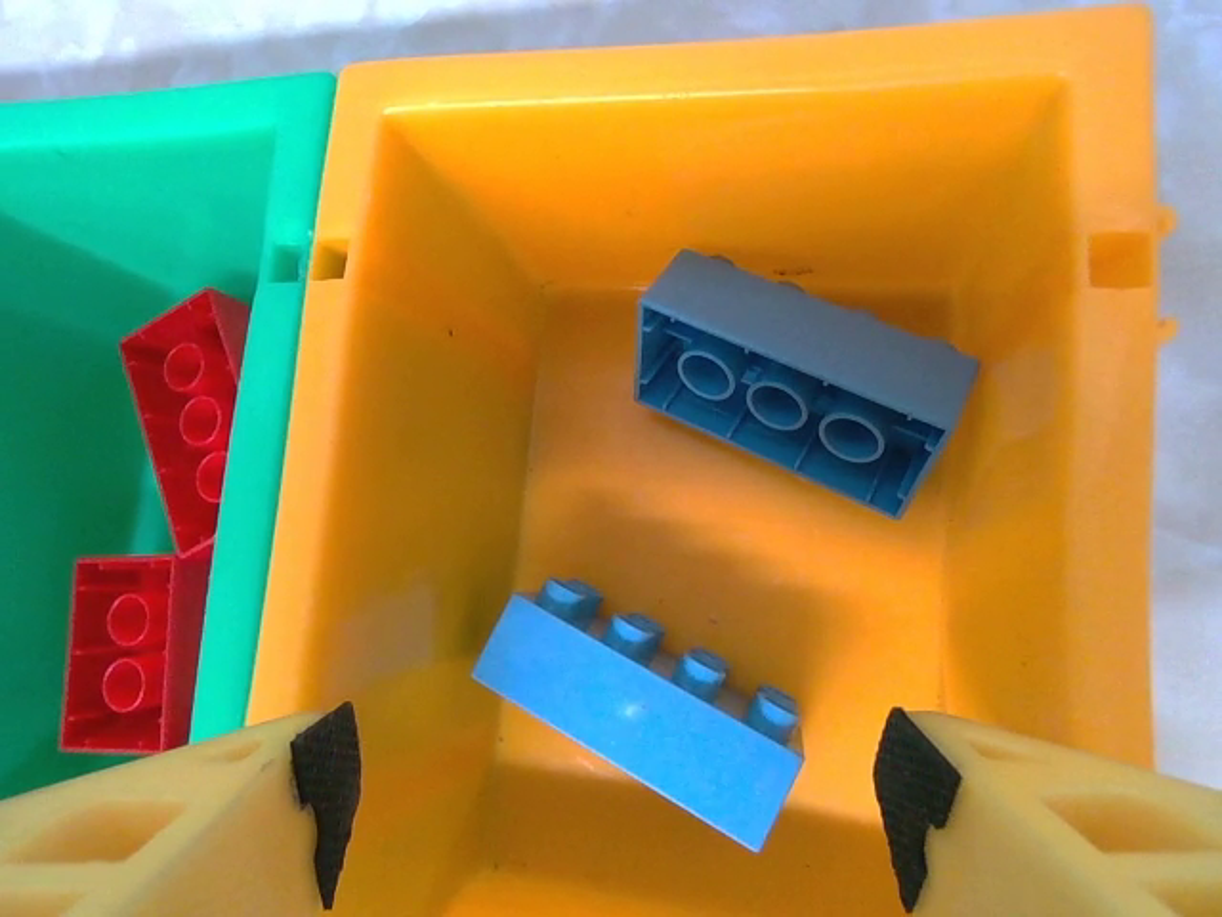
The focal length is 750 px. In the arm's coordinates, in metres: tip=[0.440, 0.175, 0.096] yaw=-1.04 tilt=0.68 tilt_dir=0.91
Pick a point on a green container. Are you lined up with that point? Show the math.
Green container: pixel (90, 249)
Where the gripper would land if it went straight down: (691, 698)
Offset right in the image ≈ -0.158 m
Offset up in the image ≈ 0.111 m
Image right, in the arm's axes = (cos(yaw), sin(yaw)) = (cos(-1.04), sin(-1.04)) = (0.506, -0.862)
Image up, in the arm's axes = (-sin(yaw), cos(yaw)) = (0.862, 0.506)
Move = offset right · image right + offset up · image up = -0.158 · (0.506, -0.862) + 0.111 · (0.862, 0.506) = (0.016, 0.192) m
Target = tip + move = (0.440, 0.175) + (0.016, 0.192) = (0.456, 0.367) m
Distance to move = √(0.016² + 0.192²) = 0.193 m
Lined up (within 0.02 m)? 0.193 ≥ 0.02, so no
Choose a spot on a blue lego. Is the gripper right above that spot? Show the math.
Blue lego: pixel (850, 400)
Where the gripper would land if it went straight down: (691, 698)
Offset right in the image ≈ 0.032 m
Offset up in the image ≈ 0.058 m
Image right, in the arm's axes = (cos(yaw), sin(yaw)) = (cos(-1.04), sin(-1.04)) = (0.506, -0.862)
Image up, in the arm's axes = (-sin(yaw), cos(yaw)) = (0.862, 0.506)
Move = offset right · image right + offset up · image up = 0.032 · (0.506, -0.862) + 0.058 · (0.862, 0.506) = (0.066, 0.002) m
Target = tip + move = (0.440, 0.175) + (0.066, 0.002) = (0.506, 0.177) m
Distance to move = √(0.066² + 0.002²) = 0.066 m
Lined up (within 0.02 m)? 0.066 ≥ 0.02, so no
